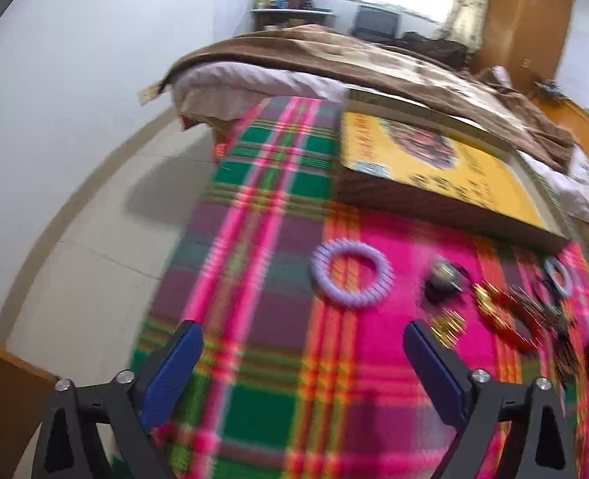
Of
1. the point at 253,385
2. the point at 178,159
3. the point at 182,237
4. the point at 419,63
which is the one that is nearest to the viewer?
the point at 253,385

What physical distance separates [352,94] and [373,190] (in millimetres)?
227

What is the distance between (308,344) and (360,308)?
4.1 cm

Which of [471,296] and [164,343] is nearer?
[164,343]

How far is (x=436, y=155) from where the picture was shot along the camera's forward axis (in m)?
0.282

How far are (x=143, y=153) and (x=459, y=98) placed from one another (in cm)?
150.6

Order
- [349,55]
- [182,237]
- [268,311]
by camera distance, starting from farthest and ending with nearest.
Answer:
[349,55], [182,237], [268,311]

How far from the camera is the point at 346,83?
589 millimetres

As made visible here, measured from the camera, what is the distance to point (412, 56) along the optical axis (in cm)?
137.6

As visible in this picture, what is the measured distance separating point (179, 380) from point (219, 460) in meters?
0.058

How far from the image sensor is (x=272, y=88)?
22.83 inches

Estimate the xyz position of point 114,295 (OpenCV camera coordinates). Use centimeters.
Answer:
(-57.6, 17.1, 65.4)

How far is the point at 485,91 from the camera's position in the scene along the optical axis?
3.715 ft

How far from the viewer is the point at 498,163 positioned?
31.3 cm

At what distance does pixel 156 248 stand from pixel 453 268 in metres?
0.851

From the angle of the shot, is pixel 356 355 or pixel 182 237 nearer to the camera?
pixel 356 355

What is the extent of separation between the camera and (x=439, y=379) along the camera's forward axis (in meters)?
0.073

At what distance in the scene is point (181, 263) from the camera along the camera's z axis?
0.166 m

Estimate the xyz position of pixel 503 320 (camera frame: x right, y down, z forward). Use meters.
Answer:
(0.171, 0.065, 0.149)

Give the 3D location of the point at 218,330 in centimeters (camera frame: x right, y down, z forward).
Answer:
(-4.5, 5.3, 13.9)

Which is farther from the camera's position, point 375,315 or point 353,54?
point 353,54

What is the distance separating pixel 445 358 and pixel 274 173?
20.6cm

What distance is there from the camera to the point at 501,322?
14.0 cm
